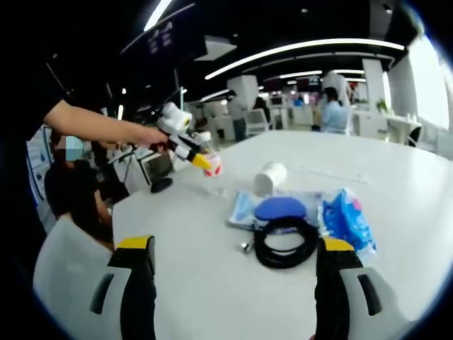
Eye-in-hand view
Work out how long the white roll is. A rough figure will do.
About 10 cm.
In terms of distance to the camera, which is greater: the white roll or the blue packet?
The white roll.
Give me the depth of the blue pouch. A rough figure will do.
About 30 cm.
